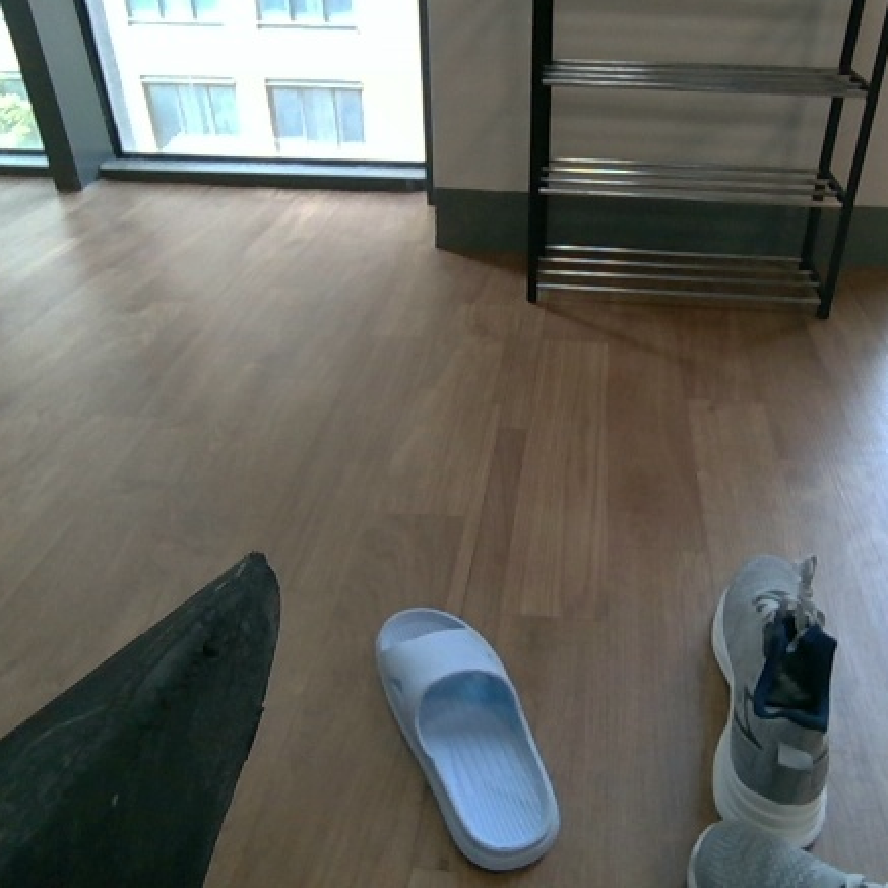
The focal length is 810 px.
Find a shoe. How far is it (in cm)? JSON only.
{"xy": [775, 653], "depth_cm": 57.0}
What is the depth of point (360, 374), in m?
1.14
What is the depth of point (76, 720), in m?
0.07
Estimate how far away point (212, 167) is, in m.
1.93
